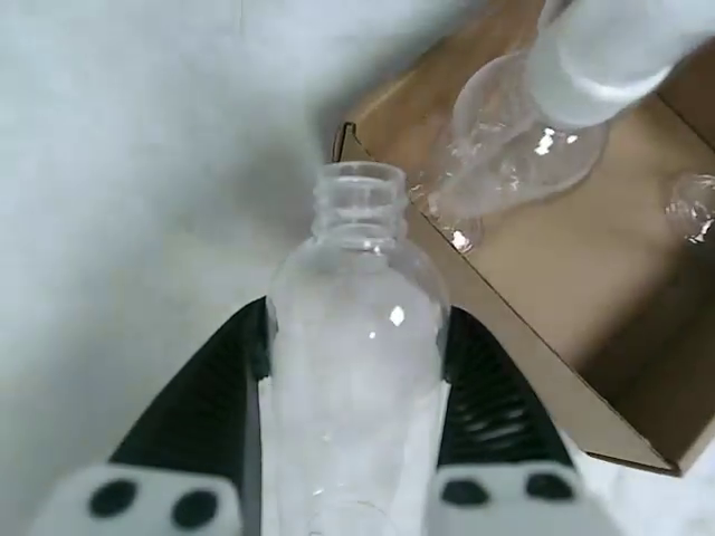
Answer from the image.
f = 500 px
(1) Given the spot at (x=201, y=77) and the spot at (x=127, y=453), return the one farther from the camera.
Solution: The spot at (x=201, y=77).
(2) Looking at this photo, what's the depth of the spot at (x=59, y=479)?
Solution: 18.5 centimetres.
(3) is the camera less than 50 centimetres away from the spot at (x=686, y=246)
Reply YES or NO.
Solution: YES.
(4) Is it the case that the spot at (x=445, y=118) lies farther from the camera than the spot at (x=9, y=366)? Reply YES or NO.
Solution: YES.
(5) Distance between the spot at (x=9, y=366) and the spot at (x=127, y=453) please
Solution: 15.0 centimetres.
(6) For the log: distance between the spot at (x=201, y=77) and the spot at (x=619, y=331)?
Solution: 22.1 centimetres.
